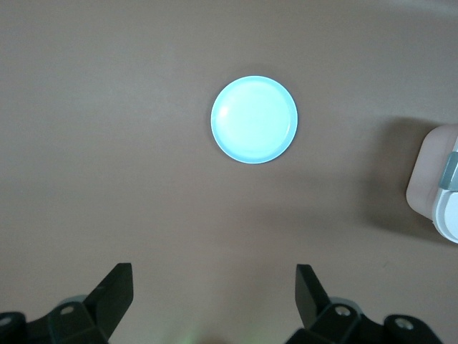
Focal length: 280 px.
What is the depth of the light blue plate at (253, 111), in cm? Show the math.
Actual size ≈ 18.6 cm
Opposite edges: (254, 76), (254, 163)
Size in pixels = 163 - 76 = 87 px
Distance from the camera = focal length * actual size / size in pixels = 280 * 18.6 / 87 = 59.9 cm
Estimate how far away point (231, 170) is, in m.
0.632
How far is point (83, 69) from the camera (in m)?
0.610
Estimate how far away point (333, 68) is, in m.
0.591
